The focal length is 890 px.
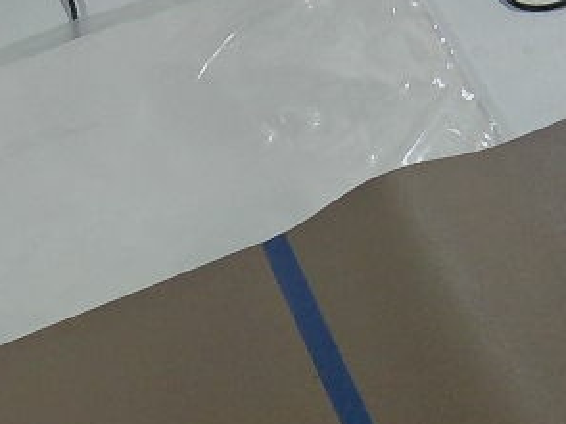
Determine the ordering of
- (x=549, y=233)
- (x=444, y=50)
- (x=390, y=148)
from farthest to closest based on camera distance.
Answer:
(x=444, y=50), (x=390, y=148), (x=549, y=233)

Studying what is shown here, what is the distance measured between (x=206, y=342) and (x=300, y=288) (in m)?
0.04

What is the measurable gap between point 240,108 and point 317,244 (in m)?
0.21

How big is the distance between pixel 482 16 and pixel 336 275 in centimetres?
27.6

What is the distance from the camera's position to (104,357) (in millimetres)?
335

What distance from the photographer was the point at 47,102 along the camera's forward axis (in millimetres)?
570

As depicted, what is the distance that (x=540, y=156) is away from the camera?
1.167 ft

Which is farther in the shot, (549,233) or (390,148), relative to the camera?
(390,148)

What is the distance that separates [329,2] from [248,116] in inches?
3.97

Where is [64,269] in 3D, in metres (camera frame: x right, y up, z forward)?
(-0.121, -0.032, 0.489)

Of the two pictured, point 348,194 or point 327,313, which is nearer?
point 327,313

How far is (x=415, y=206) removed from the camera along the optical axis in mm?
347

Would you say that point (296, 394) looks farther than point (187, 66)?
No

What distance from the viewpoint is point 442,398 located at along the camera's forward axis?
30.3cm

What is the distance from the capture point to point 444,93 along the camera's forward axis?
0.52 meters

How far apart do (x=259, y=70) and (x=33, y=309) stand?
20.1 centimetres

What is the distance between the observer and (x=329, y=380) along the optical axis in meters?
0.31

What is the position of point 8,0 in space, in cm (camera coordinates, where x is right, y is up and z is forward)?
(-19.2, 14.7, 63.6)

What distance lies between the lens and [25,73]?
58.8 cm

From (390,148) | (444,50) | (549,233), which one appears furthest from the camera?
(444,50)

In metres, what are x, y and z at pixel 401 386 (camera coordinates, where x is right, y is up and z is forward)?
(0.041, -0.061, 0.308)

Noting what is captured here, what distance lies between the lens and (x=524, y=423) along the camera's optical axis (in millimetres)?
293

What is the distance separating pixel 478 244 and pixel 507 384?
0.189ft
